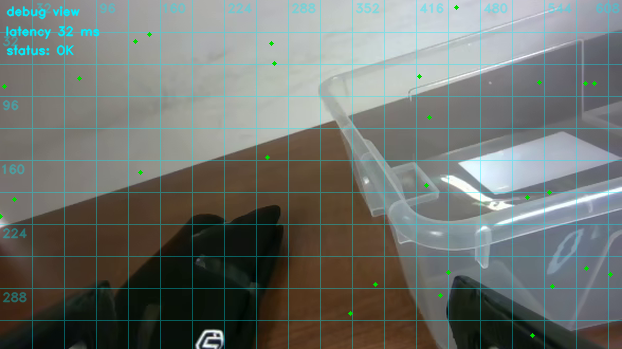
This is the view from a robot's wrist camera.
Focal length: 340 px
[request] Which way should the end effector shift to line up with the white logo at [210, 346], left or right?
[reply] left
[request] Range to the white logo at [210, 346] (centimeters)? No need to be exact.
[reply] 25 centimeters
